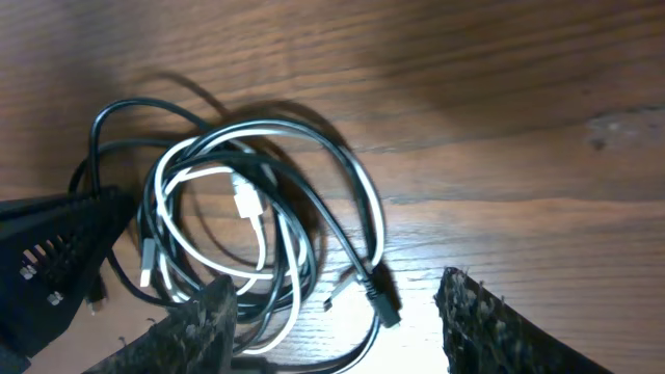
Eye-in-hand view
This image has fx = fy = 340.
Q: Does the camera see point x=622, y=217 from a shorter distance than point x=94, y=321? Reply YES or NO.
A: YES
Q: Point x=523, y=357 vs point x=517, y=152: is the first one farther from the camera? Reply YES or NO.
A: NO
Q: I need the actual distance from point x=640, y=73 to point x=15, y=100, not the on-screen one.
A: 35.9 cm
